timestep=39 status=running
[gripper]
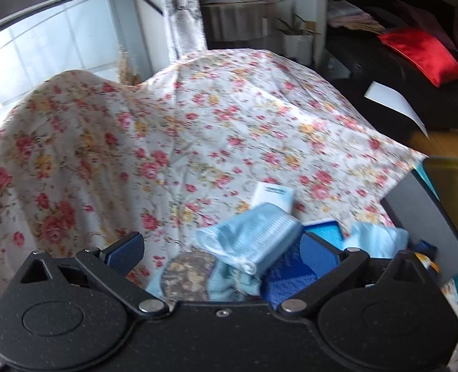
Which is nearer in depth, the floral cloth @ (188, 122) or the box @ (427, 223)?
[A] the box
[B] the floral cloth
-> [A] the box
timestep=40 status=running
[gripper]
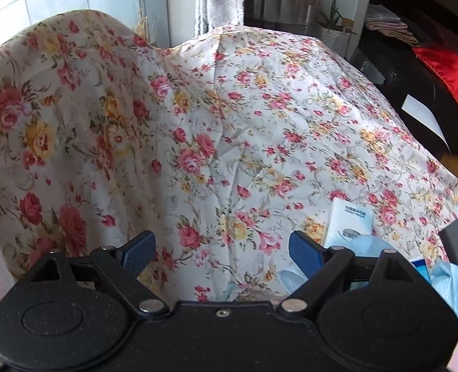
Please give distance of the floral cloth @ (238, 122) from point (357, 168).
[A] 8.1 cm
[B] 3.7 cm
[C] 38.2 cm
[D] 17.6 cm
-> [D] 17.6 cm
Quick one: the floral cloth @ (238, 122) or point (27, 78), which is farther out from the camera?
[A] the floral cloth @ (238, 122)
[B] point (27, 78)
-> [A] the floral cloth @ (238, 122)
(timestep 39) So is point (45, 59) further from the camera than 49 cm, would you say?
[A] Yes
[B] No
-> [A] Yes
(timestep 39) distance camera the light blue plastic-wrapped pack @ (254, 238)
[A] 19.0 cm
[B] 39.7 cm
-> [A] 19.0 cm
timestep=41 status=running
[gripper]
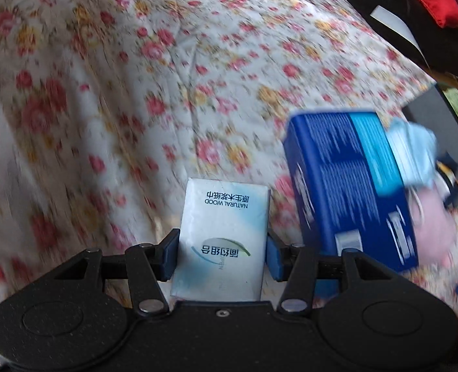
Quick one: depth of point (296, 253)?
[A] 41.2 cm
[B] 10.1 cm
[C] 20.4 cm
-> [B] 10.1 cm
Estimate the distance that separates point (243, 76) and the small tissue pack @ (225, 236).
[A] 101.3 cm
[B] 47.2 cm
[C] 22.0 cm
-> [C] 22.0 cm
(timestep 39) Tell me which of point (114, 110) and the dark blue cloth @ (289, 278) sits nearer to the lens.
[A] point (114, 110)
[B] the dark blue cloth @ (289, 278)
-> [B] the dark blue cloth @ (289, 278)
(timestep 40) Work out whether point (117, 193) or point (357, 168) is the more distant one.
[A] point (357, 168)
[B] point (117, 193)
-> [A] point (357, 168)
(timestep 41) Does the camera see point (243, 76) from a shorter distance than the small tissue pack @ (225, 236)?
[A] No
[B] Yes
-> [A] No
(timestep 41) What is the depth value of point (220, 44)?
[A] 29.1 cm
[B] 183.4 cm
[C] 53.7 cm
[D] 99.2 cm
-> [A] 29.1 cm
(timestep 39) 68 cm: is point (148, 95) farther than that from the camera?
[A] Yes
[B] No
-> [B] No
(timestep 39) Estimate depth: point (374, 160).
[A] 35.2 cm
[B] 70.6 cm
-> [A] 35.2 cm
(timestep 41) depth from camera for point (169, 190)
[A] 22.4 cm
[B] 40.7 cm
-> [A] 22.4 cm
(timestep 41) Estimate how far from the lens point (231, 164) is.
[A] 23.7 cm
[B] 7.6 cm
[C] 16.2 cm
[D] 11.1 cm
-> [A] 23.7 cm
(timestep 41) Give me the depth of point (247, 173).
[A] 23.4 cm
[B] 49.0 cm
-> [A] 23.4 cm
